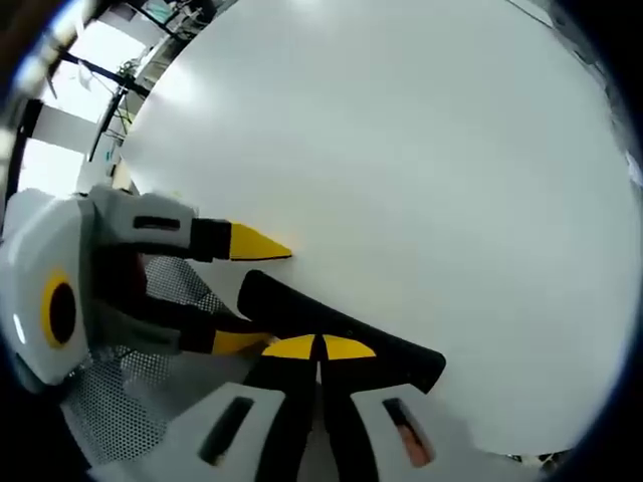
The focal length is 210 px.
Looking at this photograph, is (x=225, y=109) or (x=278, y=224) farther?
(x=225, y=109)

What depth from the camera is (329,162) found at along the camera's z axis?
151mm

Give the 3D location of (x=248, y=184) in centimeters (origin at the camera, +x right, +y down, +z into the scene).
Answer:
(-6.3, -5.1, 17.5)

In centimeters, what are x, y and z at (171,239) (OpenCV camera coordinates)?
(-8.0, -0.1, 9.4)

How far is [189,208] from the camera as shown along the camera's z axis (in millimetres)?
102

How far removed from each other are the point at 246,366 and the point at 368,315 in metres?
0.11

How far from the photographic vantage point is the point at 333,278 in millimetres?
142

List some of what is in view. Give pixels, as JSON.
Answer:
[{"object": "remote", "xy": [347, 332]}]

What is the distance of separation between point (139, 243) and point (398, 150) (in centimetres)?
17.5

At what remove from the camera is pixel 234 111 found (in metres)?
0.20

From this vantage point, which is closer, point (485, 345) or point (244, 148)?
point (485, 345)

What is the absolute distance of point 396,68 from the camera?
13.8cm

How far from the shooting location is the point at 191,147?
21.8cm

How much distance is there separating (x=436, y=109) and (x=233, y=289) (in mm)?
225

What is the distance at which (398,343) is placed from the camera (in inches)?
4.12

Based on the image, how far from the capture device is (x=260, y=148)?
175 millimetres

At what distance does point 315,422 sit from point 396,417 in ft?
0.36
